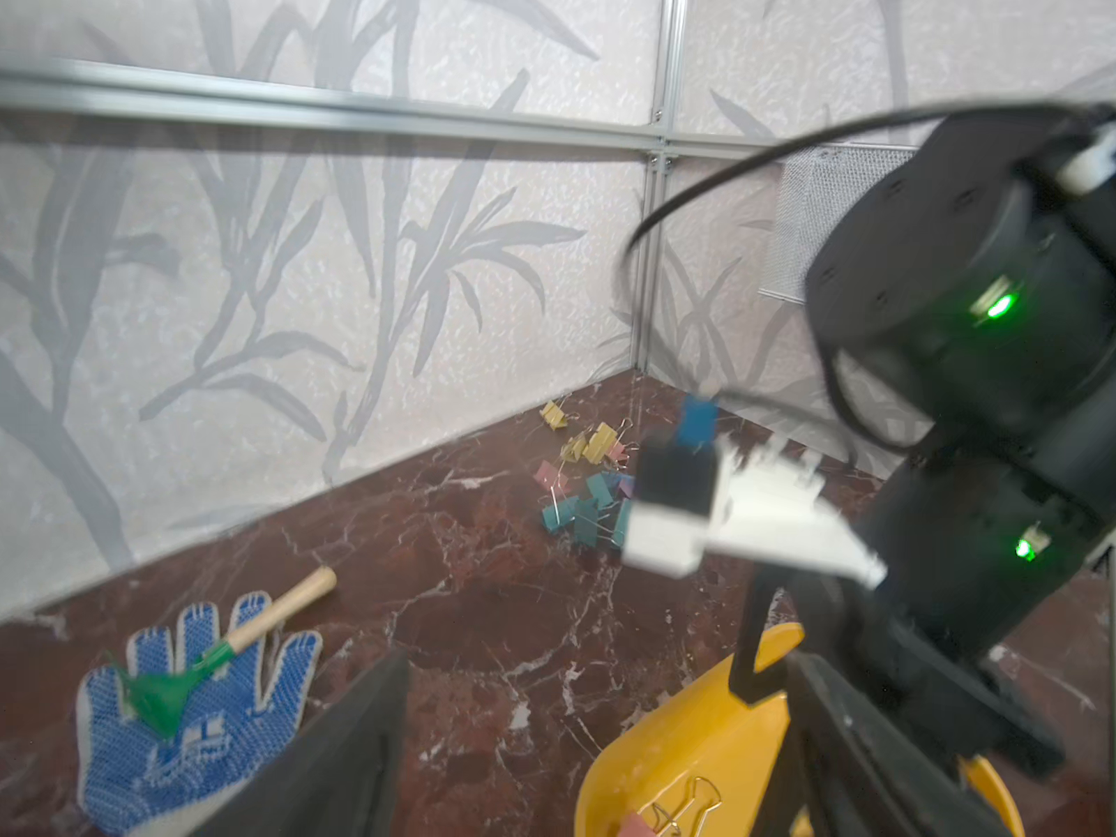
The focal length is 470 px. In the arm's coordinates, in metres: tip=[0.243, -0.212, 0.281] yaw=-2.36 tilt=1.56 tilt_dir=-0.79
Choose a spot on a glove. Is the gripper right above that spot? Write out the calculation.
Glove: pixel (153, 786)
Going straight down, the gripper lands: below the picture
Offset right in the picture ≈ -0.278 m
Offset up in the picture ≈ 0.105 m
Picture right, in the arm's axes = (cos(yaw), sin(yaw)) = (cos(-2.36), sin(-2.36)) = (-0.710, -0.704)
Picture up, in the arm's axes = (-sin(yaw), cos(yaw)) = (0.704, -0.710)
Move = offset right * picture right + offset up * picture up = -0.278 * (-0.710, -0.704) + 0.105 * (0.704, -0.710) = (0.271, 0.121) m
Target = tip + move = (0.243, -0.212) + (0.271, 0.121) = (0.514, -0.091) m
Length of the move = sqrt(0.271^2 + 0.121^2) = 0.297 m
Lined up (within 0.02 m)? 0.297 >= 0.02, so no
